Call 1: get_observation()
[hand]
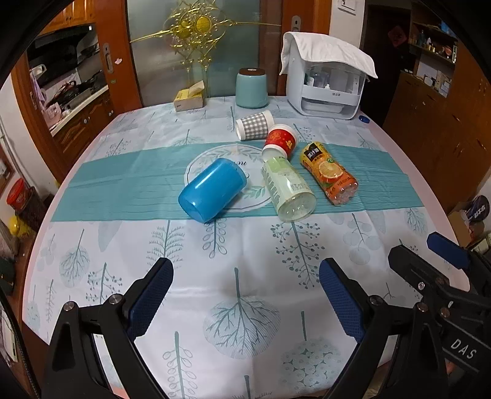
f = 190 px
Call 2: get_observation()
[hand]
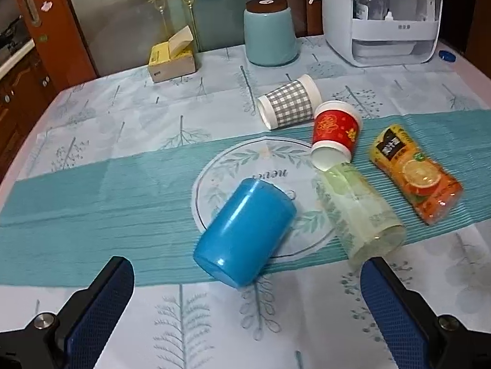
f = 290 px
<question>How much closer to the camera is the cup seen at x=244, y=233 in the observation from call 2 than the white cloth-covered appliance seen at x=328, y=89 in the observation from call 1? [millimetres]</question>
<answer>197 mm</answer>
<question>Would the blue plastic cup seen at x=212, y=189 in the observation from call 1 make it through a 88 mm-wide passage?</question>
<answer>yes</answer>
